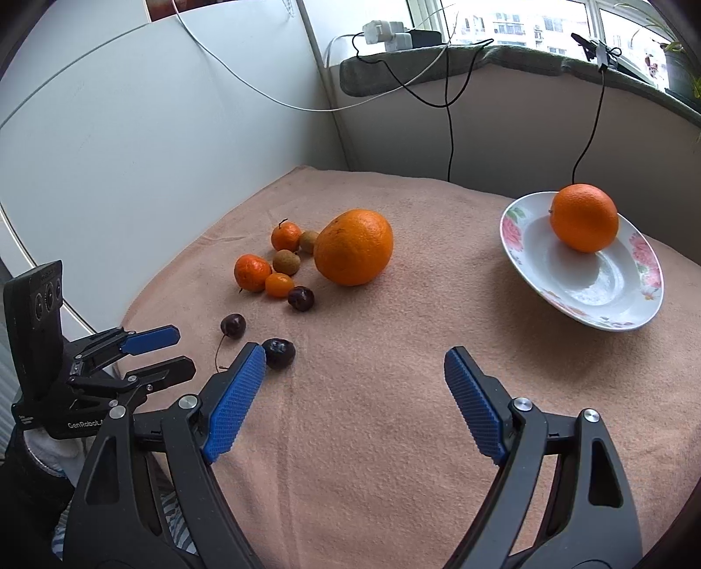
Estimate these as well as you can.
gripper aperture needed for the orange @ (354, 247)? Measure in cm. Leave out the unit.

7.0

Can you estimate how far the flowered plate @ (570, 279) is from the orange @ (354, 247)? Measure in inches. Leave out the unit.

7.6

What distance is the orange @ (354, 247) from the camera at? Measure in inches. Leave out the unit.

8.1

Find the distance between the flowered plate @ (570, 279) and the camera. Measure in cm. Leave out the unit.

18.0

